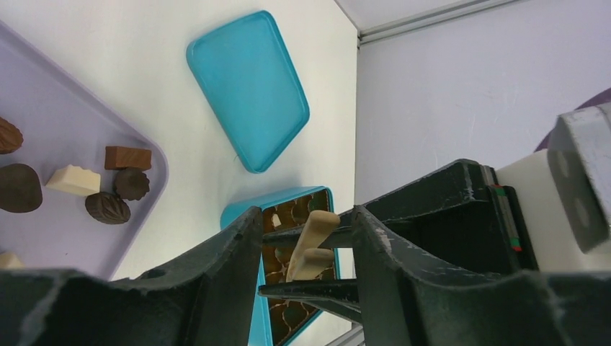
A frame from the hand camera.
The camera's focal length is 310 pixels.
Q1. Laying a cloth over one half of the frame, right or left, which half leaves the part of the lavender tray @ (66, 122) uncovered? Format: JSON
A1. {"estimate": "right"}

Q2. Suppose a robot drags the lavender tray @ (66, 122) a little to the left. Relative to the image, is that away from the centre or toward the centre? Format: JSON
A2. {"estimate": "away from the centre"}

